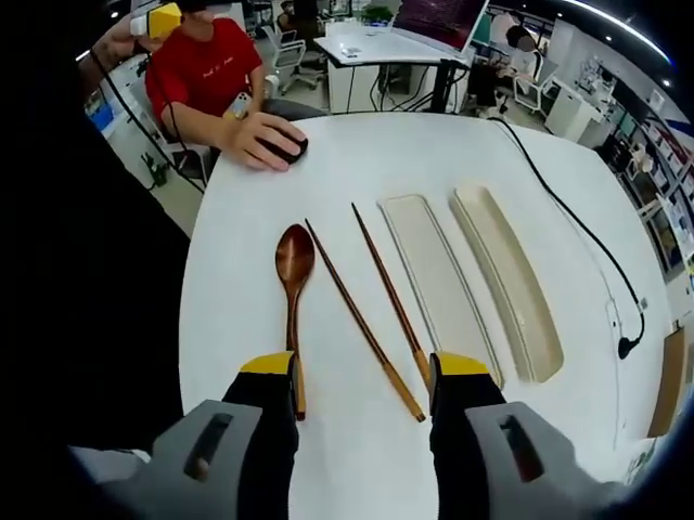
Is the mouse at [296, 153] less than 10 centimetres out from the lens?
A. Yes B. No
B. No
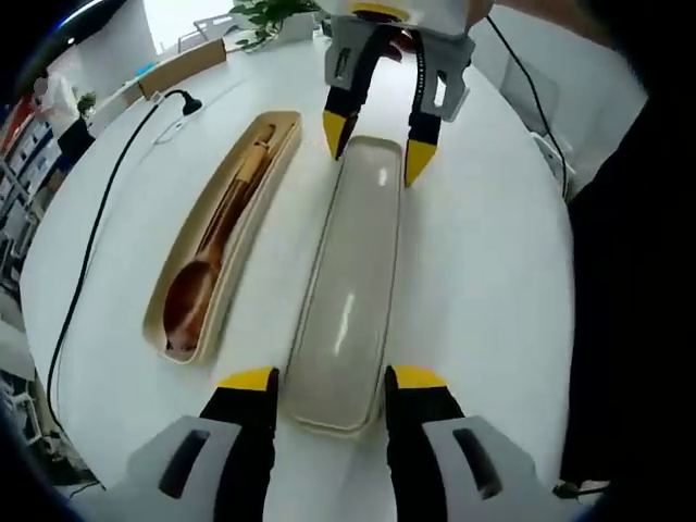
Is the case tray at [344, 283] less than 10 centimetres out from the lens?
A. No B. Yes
A. No
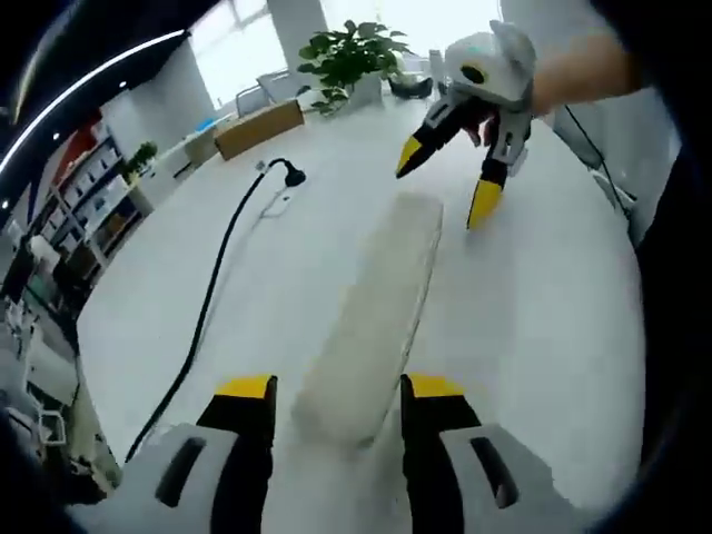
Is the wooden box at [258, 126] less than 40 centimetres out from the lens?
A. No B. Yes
A. No
